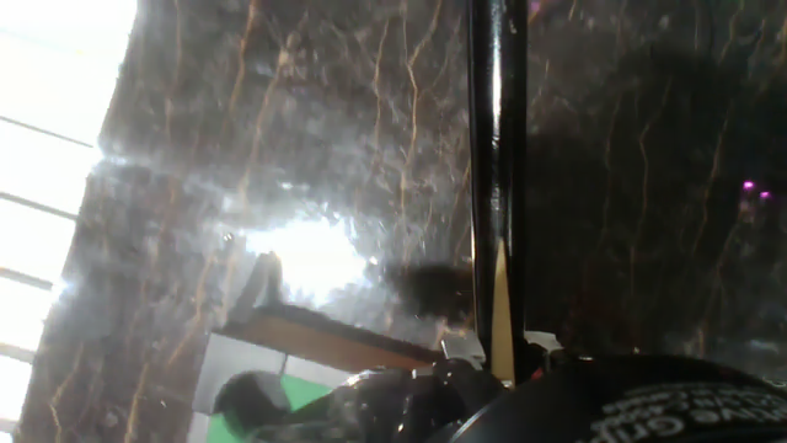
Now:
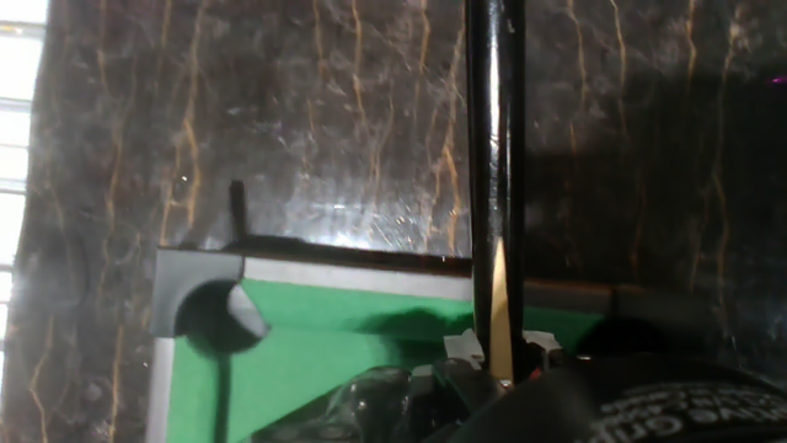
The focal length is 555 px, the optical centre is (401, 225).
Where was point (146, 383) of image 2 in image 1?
[161, 419]
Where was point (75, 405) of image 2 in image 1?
[91, 428]
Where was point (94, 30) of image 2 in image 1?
[166, 81]
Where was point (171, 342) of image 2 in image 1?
[206, 418]
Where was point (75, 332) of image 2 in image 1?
[102, 361]
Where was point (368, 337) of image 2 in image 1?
out of view
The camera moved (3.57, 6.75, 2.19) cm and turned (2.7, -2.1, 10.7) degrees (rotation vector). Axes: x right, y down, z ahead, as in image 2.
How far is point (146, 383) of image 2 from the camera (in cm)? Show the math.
Match in image 1: (161, 419)
Lens distortion: small
Corrected for the turn = (161, 419) rotated by (-2.7, 2.1, -10.7) degrees = (223, 486)
Shift in y = 486 - 383 = 103 px
Pixels from centre = 486 - 225 = 261 px
Depth = (focal length * move down - pixels from centre * move ahead) / shift = (555 * 6.75 - 261 * 2.19) / 103 = (3746.25 - 571.59) / 103 = 3174.66 / 103 = 30.8 cm
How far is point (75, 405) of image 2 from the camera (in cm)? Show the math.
Match in image 1: (91, 428)
Lens distortion: small
Corrected for the turn = (91, 428) rotated by (-2.7, 2.1, -10.7) degrees = (156, 507)
Shift in y = 507 - 405 = 102 px
Pixels from centre = 507 - 225 = 282 px
Depth = (focal length * move down - pixels from centre * move ahead) / shift = (555 * 6.75 - 282 * 2.19) / 102 = (3746.25 - 617.58) / 102 = 3128.67 / 102 = 30.7 cm
